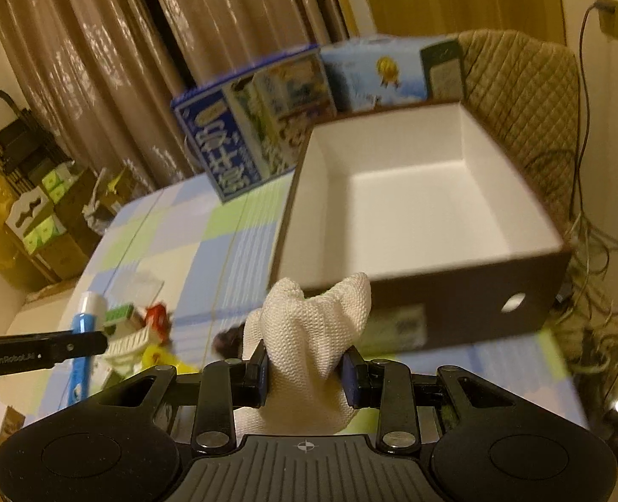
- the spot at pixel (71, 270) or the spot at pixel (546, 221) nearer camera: spot at pixel (546, 221)
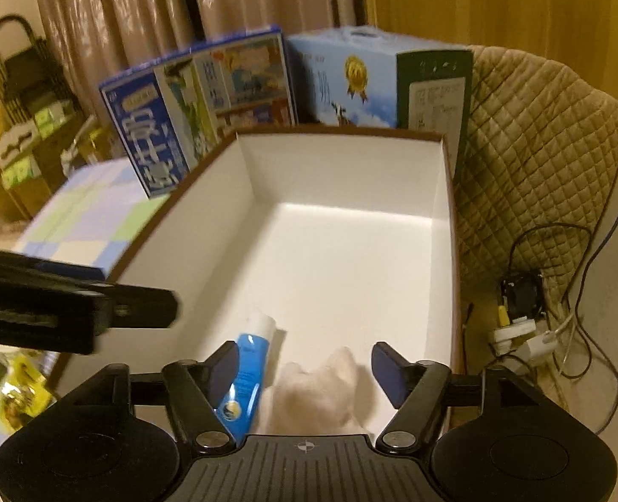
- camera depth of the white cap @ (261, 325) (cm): 27.5
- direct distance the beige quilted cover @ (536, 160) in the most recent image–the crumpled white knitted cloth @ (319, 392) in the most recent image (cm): 53.5
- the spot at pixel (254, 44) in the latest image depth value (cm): 37.0
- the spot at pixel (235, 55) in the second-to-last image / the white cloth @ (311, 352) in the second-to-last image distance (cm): 156.7
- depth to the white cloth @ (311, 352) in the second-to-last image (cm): 12.0
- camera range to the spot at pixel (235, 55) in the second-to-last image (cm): 129.4
